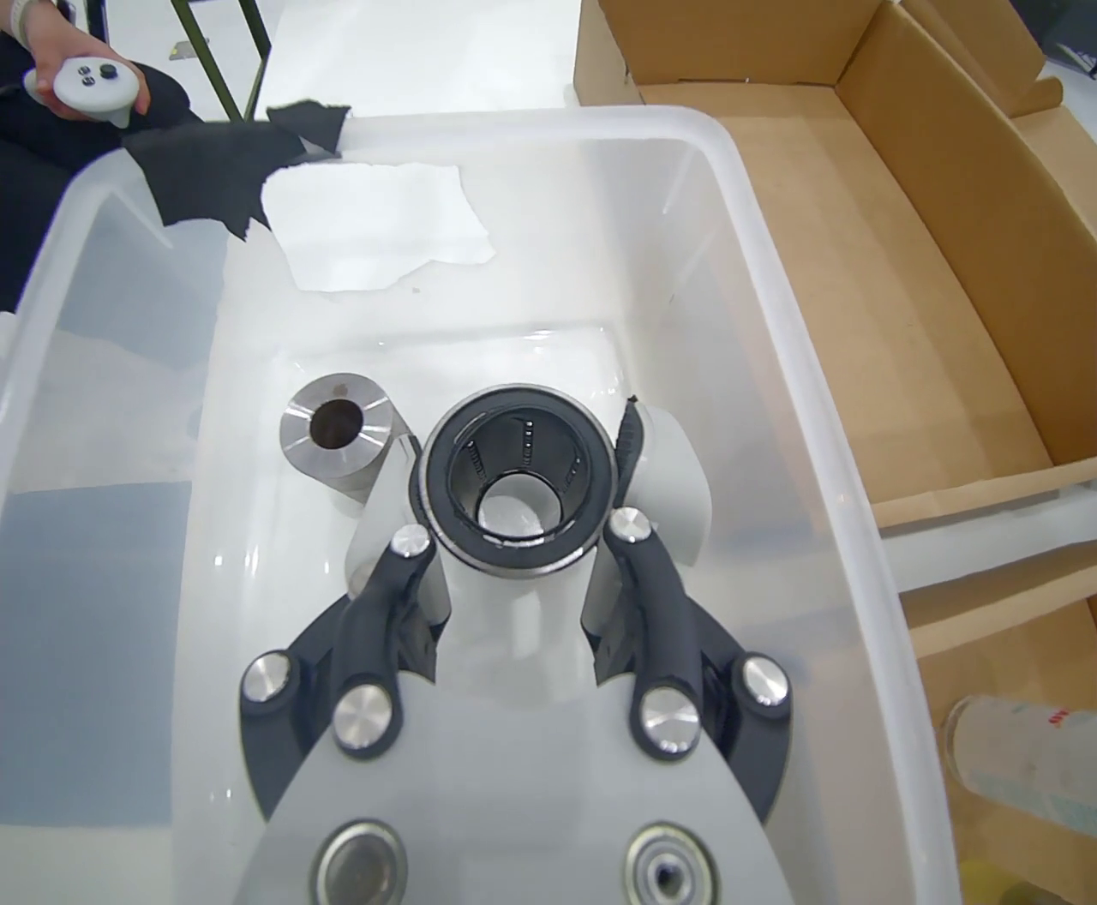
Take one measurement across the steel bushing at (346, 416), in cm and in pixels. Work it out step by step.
Actual size ≈ 3.7 cm
Endpoints: (311, 477), (369, 379)
Size in pixels = √((369 - 311)² + (477 - 379)²) = 114 px
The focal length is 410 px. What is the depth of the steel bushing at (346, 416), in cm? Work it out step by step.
Distance = focal length × actual size / size in pixels = 410 × 3.7 / 114 = 13.3 cm
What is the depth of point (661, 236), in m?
0.15
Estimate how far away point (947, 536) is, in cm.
17.2
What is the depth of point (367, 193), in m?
0.13
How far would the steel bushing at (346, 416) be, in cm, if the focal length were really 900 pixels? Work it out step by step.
Distance = focal length × actual size / size in pixels = 900 × 3.7 / 114 = 29.2 cm
